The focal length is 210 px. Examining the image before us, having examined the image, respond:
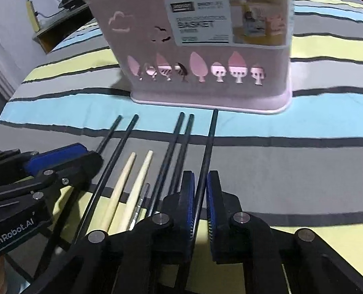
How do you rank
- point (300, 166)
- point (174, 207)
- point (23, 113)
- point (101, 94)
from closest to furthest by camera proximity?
point (174, 207) < point (300, 166) < point (101, 94) < point (23, 113)

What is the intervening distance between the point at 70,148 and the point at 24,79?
0.352m

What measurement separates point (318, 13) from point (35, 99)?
44.9cm

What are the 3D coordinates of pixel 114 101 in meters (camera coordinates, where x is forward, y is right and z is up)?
(0.197, -0.067, 0.044)

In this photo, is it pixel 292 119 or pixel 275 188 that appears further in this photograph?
pixel 292 119

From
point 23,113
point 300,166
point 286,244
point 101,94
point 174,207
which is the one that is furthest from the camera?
point 23,113

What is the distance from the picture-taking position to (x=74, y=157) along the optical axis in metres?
0.139

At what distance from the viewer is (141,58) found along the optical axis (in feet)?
0.485

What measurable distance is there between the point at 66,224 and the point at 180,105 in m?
0.134

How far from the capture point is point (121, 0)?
0.105 metres

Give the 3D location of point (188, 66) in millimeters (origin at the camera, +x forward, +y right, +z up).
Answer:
(138, 4, 56)

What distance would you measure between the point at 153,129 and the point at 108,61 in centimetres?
15.4

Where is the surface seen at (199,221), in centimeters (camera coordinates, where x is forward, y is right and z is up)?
(11.5, 0.9, -4.3)

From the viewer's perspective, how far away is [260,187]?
115mm

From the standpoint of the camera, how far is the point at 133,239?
7.1cm

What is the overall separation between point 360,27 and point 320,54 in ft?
0.391

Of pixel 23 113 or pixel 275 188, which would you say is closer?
pixel 275 188

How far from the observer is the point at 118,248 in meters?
0.072

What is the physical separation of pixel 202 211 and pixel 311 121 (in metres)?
0.097

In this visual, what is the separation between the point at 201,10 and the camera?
97 mm

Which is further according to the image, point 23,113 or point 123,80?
point 23,113

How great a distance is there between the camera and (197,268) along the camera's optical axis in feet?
0.329

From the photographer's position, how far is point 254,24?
0.307 ft
